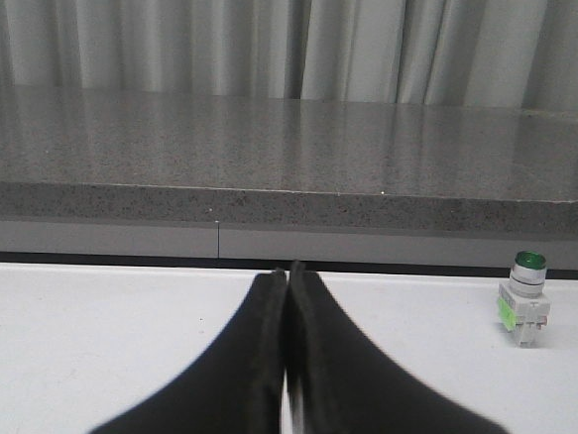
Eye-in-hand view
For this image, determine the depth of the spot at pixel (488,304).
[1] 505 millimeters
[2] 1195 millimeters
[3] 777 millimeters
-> 1
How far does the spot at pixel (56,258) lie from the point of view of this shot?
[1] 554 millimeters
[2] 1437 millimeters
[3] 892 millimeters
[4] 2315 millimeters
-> 1
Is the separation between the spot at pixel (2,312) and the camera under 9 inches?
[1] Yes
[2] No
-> 2
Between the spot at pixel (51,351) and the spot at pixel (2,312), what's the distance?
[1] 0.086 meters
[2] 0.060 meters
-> 1
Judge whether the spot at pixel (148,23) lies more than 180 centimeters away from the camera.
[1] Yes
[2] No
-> 2
